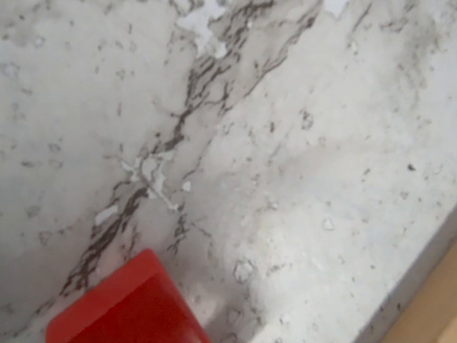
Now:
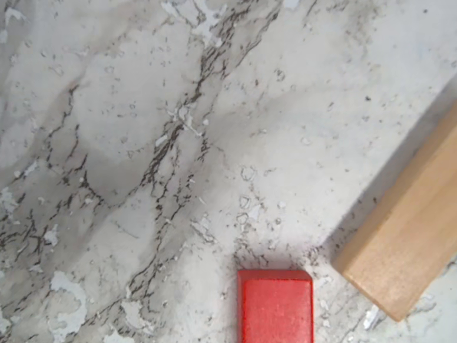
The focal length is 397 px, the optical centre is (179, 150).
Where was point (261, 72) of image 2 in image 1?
[281, 111]
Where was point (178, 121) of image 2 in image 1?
[140, 182]
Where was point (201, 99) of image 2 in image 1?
[183, 146]
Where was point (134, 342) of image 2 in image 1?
out of view
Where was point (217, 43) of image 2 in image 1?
[219, 52]
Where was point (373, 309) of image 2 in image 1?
out of view
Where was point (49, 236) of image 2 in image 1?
out of view
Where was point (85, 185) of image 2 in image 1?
out of view
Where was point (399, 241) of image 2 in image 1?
out of view
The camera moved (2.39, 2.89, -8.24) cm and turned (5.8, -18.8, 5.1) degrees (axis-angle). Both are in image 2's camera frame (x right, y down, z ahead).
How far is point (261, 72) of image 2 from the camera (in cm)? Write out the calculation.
Match in image 1: (281, 111)
Lens distortion: small, but non-square pixels can throw off triangulation
Depth ≈ 17.6 cm
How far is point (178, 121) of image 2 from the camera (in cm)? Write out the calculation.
Match in image 1: (140, 182)
Lens distortion: small
Without the rotation = (140, 182) rotated by (-5.8, 18.8, -5.1) degrees = (277, 222)
Disparity in y = 222 − 121 = 101 px
Pixels from centre = 222 − 150 = 72 px
Depth = (focal length × move down − pixels from centre × move ahead) ÷ disparity = (397 × 2.89 − 72 × (-8.24)) ÷ 101 = (1147.33 − (-593.28)) ÷ 101 = 1740.61 ÷ 101 = 17.2 cm
